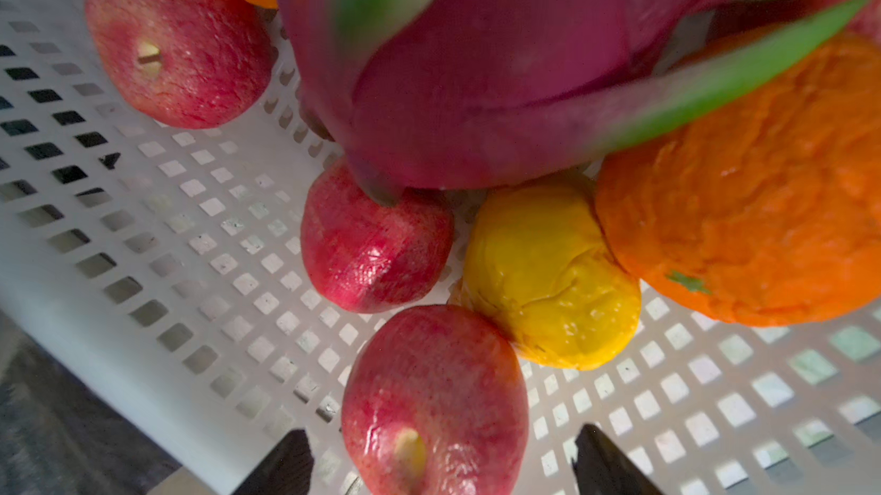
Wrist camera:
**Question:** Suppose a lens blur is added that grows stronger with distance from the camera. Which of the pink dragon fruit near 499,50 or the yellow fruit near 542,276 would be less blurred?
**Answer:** the pink dragon fruit

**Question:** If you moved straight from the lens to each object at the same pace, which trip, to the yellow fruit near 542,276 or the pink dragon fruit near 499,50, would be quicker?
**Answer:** the pink dragon fruit

